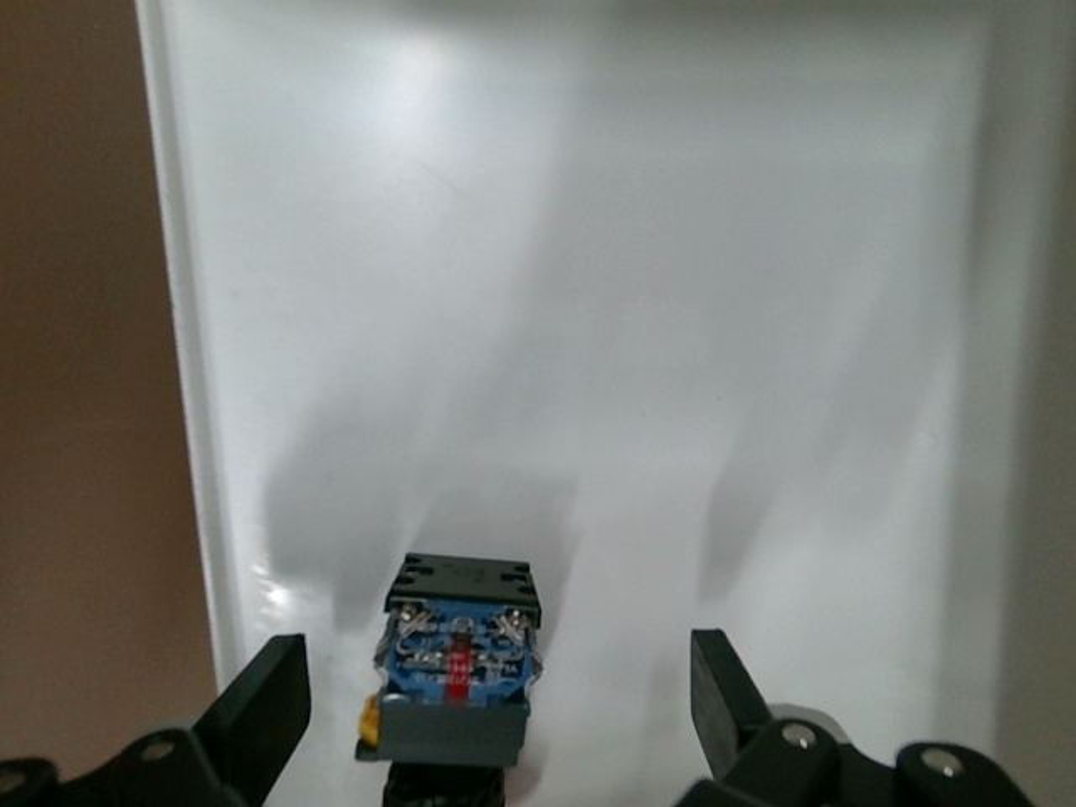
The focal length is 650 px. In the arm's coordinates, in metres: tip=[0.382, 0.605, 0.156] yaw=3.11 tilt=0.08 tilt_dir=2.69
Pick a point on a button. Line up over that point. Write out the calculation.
Button: at (458, 654)
Spot straight below the gripper: (498, 642)
Error right in the image ≈ -0.009 m
Error up in the image ≈ 0.006 m
Image right, in the arm's axes = (cos(yaw), sin(yaw)) = (cos(3.11), sin(3.11)) = (-1.000, 0.032)
Image up, in the arm's axes = (-sin(yaw), cos(yaw)) = (-0.032, -1.000)
Move = error right * image right + error up * image up = -0.009 * (-1.000, 0.032) + 0.006 * (-0.032, -1.000) = (0.009, -0.006) m
New position = tip + move = (0.382, 0.605) + (0.009, -0.006) = (0.391, 0.599) m
Length of the move = sqrt(0.009^2 + (-0.006)^2) = 0.011 m
Lined up to begin with (within 0.02 m)? 0.011 < 0.02, so yes
